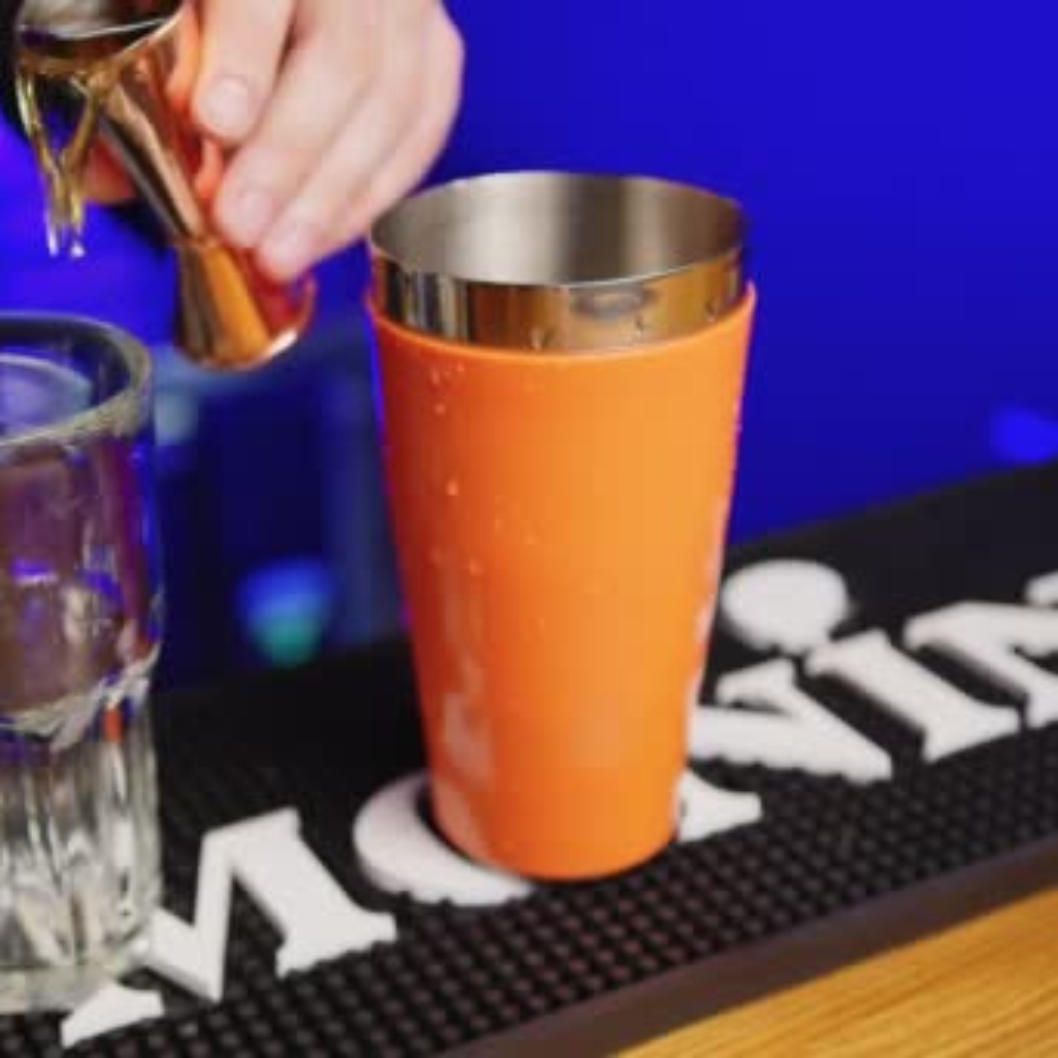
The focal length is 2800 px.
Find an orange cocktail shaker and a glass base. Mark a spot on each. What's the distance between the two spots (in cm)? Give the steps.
Orange cocktail shaker: at (558, 496), depth: about 65.4 cm
Glass base: at (26, 982), depth: about 67.6 cm
Difference in the image plane: about 17.2 cm
Depth difference = 67.6 - 65.4 = 2.2 cm
Distance = sqrt(difference in the image plane^2 + depth difference^2) = sqrt(17.2^2 + 2.2^2) = 17.3 cm
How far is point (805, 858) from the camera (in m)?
0.704
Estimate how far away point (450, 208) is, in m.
0.701
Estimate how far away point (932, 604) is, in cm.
82.8
